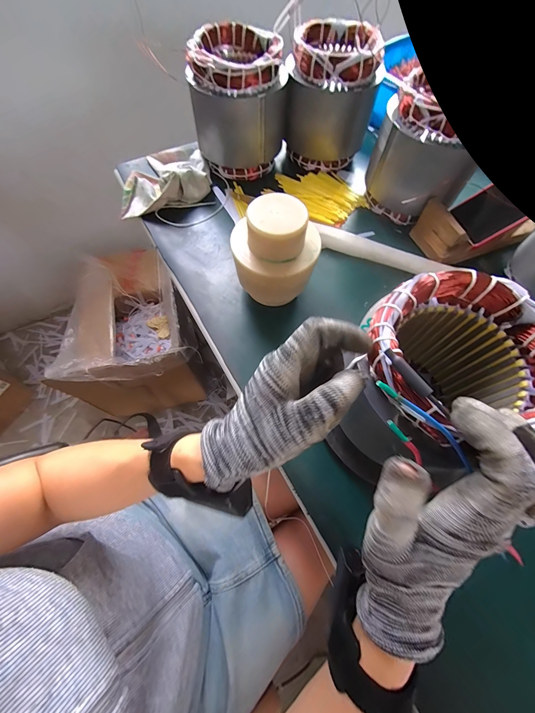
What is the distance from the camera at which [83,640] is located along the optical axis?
7.52 inches

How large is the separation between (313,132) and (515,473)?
1.902ft

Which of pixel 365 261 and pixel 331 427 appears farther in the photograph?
pixel 365 261

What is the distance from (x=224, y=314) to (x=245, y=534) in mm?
328

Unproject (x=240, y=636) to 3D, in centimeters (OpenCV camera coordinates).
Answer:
(-3.5, 37.0, 37.7)

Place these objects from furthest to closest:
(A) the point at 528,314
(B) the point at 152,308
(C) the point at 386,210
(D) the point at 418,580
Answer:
(B) the point at 152,308, (C) the point at 386,210, (A) the point at 528,314, (D) the point at 418,580

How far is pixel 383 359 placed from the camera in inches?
8.12

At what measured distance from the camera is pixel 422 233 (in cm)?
46.8

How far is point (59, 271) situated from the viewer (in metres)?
1.106

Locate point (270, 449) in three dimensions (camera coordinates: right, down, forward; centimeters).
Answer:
(0.2, 5.9, 18.3)

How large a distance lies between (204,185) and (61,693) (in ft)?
1.946

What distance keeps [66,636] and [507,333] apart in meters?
0.391

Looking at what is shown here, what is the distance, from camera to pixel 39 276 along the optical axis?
1074 mm

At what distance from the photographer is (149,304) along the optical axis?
101.7 cm

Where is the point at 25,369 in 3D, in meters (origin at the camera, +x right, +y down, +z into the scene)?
(-0.951, 0.051, 1.120)

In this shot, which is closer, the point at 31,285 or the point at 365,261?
the point at 365,261

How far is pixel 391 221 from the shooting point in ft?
1.625

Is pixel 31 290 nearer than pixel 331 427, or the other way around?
pixel 331 427

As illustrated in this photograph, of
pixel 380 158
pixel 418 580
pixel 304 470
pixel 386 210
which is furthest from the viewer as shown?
pixel 386 210

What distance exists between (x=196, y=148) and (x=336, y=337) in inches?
22.50

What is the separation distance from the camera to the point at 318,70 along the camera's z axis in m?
0.428

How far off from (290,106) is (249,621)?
785 millimetres

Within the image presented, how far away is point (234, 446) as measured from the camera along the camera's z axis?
194 mm
